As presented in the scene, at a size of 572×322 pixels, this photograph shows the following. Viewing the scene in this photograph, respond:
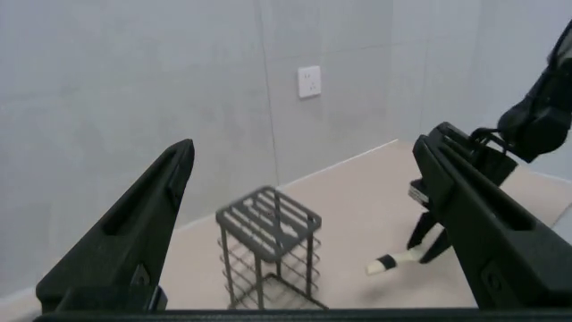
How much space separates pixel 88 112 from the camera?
59.4 cm

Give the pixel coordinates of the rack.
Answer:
(269, 242)

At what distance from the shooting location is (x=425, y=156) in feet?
0.391

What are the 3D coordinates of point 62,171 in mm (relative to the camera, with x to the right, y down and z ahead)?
(-454, 11, 590)

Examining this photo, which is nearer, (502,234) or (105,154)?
(502,234)

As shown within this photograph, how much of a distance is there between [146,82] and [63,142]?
205mm

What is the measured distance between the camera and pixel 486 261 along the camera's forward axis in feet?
0.275

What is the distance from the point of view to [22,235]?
1.881ft

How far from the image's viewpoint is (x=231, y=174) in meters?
0.847

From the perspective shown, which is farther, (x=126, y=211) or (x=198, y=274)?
(x=198, y=274)

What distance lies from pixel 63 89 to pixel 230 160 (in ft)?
1.340

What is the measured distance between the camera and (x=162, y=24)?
0.624m

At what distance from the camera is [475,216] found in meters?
0.088

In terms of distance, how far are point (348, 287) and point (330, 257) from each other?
9.4cm

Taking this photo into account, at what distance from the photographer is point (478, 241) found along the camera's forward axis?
0.287ft

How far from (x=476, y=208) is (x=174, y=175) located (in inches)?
3.95

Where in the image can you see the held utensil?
(391, 262)

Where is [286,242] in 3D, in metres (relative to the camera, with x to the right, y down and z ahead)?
(0.002, 0.106, 0.401)
